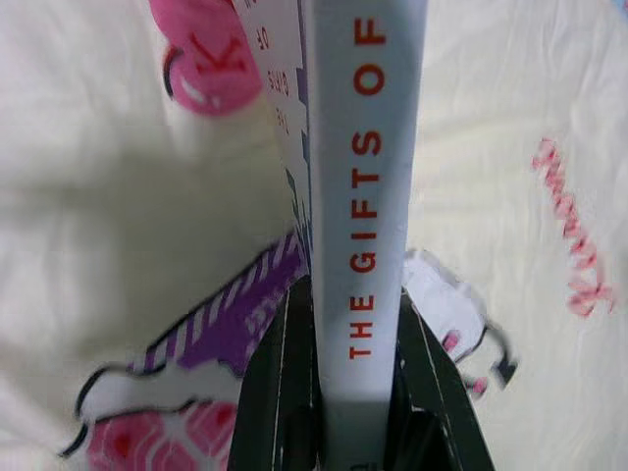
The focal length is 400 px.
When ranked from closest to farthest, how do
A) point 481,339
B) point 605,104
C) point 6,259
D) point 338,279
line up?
point 338,279
point 6,259
point 481,339
point 605,104

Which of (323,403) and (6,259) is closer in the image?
(323,403)

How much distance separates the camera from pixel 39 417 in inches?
6.62

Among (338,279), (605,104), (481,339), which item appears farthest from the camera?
(605,104)

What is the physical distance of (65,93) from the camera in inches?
7.76

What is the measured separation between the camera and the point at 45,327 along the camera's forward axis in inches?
6.91

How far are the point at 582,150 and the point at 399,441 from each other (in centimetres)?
35.2

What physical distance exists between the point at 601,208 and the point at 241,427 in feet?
1.195

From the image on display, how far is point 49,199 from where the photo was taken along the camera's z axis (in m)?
0.186

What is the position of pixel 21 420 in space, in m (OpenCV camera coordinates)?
(-0.124, 0.077, 0.166)

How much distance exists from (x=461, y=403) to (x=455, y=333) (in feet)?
0.610

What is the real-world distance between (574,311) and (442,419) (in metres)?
0.285

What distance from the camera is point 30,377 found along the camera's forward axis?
0.170 meters

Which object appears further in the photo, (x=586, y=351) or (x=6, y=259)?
(x=586, y=351)

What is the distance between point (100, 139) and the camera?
20.0cm

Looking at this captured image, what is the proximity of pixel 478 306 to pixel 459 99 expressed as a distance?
13.9 cm

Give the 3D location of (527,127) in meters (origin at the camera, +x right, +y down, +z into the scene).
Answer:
(0.157, -0.081, 0.300)

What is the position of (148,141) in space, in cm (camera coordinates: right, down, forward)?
(-8.9, -4.8, 20.9)

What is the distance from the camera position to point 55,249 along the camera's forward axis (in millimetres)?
183

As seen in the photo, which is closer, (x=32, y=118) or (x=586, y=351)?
(x=32, y=118)

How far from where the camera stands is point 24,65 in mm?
192

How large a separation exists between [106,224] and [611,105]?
16.58 inches

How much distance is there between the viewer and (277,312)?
0.262 ft
